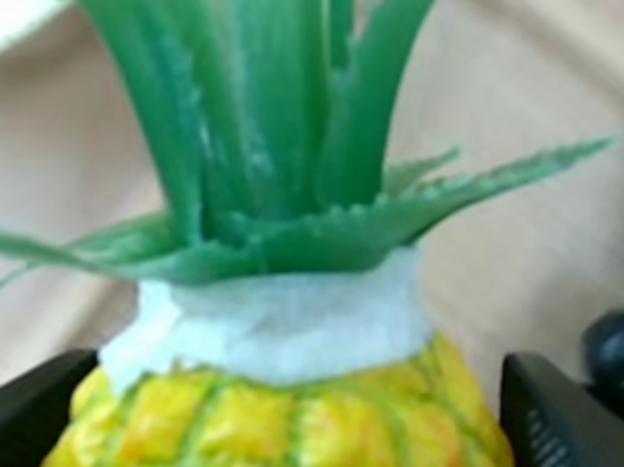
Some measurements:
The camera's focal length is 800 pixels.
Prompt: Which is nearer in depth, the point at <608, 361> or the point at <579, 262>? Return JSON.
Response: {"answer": "point at <608, 361>"}

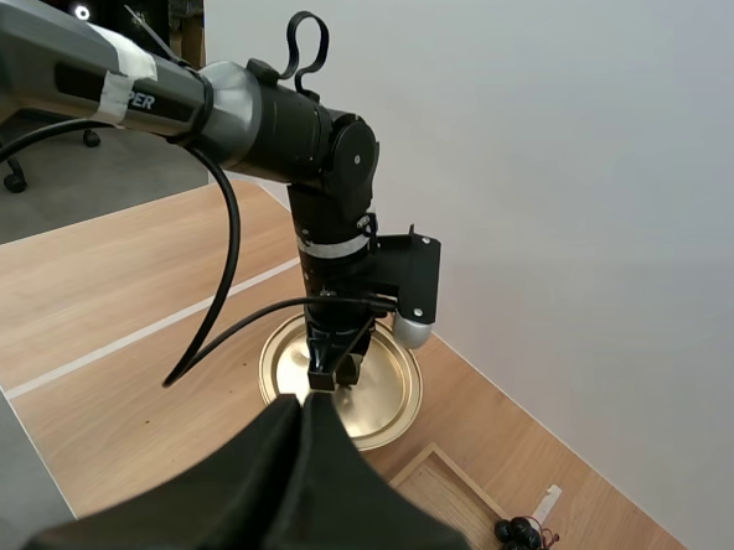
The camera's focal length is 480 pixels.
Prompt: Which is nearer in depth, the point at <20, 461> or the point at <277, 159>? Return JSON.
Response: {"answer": "point at <277, 159>"}

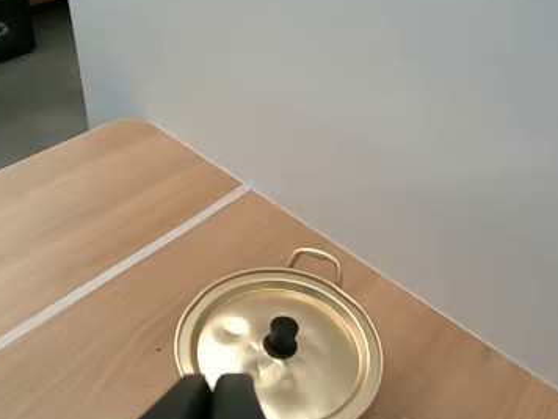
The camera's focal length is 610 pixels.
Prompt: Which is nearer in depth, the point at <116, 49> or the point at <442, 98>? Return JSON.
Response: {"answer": "point at <442, 98>"}

